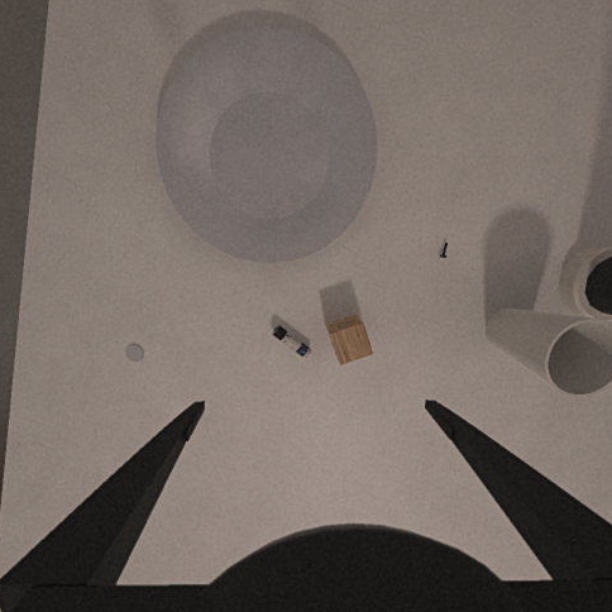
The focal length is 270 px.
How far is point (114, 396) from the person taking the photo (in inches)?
13.30

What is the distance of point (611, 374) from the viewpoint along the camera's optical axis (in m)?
0.269

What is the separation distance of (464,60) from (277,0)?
0.205 meters

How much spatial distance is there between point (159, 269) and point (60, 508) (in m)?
0.359

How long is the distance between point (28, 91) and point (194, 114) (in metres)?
0.406

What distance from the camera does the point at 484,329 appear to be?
1.144 ft

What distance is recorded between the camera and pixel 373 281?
1.070ft

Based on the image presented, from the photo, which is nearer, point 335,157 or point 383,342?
point 335,157

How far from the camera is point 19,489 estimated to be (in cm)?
35.8

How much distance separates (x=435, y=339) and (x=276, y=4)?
40.7 cm

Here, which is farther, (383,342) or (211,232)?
(383,342)

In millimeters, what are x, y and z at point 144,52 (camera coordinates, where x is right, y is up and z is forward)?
(-166, 263, 258)

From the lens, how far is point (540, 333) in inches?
10.65

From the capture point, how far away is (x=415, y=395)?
1.190 feet

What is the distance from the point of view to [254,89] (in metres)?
0.268

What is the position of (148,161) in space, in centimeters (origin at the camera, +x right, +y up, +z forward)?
(-17.3, 16.0, 28.1)
